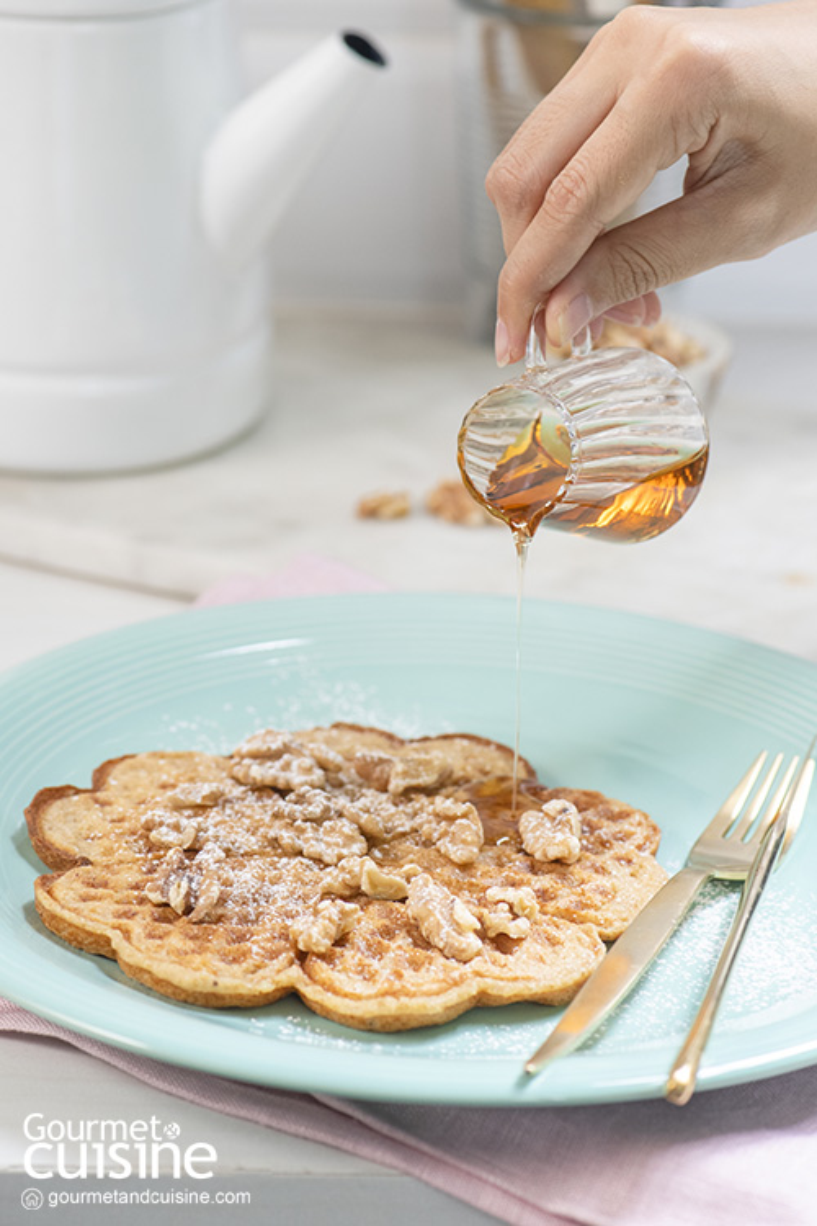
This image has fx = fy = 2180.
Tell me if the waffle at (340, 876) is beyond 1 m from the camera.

no

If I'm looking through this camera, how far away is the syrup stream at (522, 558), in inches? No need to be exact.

27 in

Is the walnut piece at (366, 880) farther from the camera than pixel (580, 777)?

no

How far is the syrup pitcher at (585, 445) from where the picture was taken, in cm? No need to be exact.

66 cm

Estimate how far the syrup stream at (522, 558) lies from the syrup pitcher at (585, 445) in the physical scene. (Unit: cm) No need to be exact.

5 cm

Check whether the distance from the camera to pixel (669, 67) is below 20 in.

no

